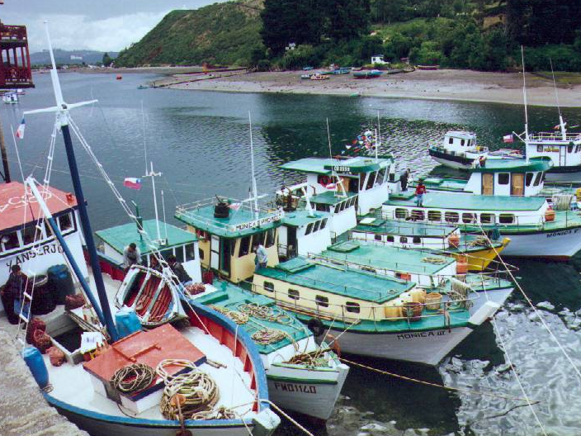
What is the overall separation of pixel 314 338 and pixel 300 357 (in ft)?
6.87

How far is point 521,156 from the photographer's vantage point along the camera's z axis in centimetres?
4591

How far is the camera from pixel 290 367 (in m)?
16.4

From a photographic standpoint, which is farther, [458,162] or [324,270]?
[458,162]

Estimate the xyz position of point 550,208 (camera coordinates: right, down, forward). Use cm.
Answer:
(1601, -59, 3173)

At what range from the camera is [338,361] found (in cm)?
1713

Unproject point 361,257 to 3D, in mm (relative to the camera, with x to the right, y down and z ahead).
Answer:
(3408, 1864, 24766)

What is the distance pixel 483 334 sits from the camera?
76.4 ft

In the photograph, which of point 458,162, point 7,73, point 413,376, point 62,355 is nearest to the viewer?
point 62,355

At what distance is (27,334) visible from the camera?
53.4ft

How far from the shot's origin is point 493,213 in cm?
3073

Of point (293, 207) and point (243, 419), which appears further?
point (293, 207)

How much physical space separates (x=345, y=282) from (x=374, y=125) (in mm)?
58566

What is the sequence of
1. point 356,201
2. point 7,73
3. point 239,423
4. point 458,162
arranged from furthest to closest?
point 458,162
point 7,73
point 356,201
point 239,423

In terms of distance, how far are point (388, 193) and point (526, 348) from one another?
14.0 m

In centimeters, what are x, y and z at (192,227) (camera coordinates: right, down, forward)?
(-467, 45, 2496)

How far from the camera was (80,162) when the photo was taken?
197 ft

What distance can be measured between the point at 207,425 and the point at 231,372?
8.81 ft

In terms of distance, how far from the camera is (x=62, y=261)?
18.9 meters

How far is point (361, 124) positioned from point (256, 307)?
64.0m

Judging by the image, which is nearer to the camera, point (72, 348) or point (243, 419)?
point (243, 419)

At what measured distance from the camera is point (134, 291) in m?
19.1

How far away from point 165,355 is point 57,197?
8565mm
